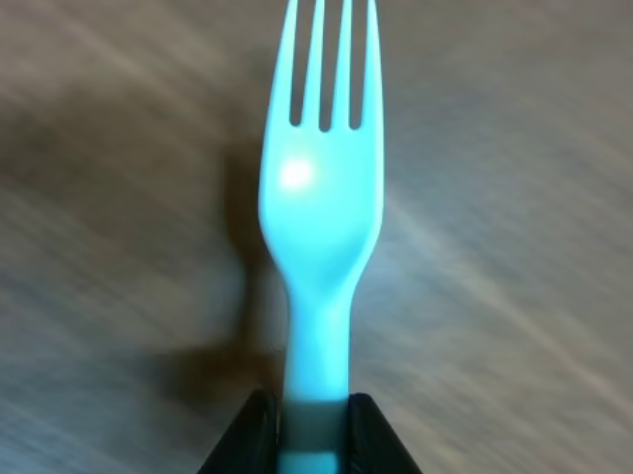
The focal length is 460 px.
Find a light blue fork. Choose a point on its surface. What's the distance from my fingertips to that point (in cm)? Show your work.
Where the fingertips would meet: at (311, 410), depth ≈ 9.5 cm
Light blue fork: at (322, 167), depth ≈ 9.1 cm
Forward = object depth − fingertip depth = 9.1 − 9.5 = -0.4 cm
Right of the fingertips ≈ 0.2 cm
Down from the fingertips ≈ -5.0 cm
Straight-line distance = √(forward² + right² + down²) = √((-0.4)² + 0.2² + (-5.0)²) = 5.0 cm
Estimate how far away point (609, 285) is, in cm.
14.5
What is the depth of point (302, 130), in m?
0.091
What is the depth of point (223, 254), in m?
0.117
